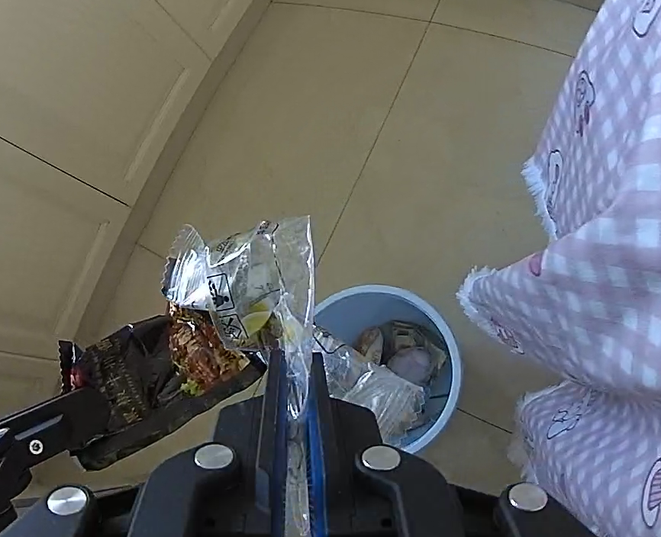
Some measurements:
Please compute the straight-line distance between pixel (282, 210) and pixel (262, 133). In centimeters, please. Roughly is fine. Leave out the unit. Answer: 22
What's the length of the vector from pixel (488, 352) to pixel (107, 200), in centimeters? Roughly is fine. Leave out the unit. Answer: 86
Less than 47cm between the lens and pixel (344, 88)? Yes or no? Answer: No
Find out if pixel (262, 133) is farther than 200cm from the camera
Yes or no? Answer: No
